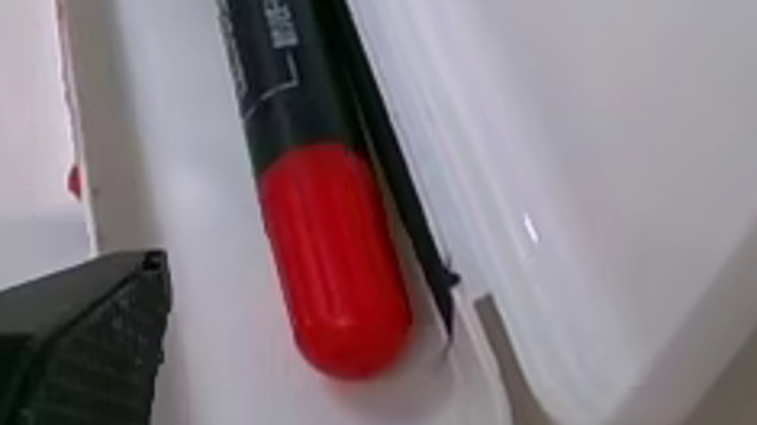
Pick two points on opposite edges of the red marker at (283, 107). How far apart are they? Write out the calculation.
Real size ≈ 1.6 cm
Opposite edges: (243, 118), (349, 90)
Size in the image = √((349 - 243)² + (118 - 90)²) = 110 px
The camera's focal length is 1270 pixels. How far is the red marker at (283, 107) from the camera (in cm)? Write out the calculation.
Distance = focal length × real size / size in the image = 1270 × 1.6 / 110 = 18.5 cm
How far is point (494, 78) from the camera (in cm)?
17.5
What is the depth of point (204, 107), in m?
0.203
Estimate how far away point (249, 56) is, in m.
0.194
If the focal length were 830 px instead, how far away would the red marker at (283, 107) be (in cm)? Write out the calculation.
Distance = focal length × real size / size in the image = 830 × 1.6 / 110 = 12.1 cm
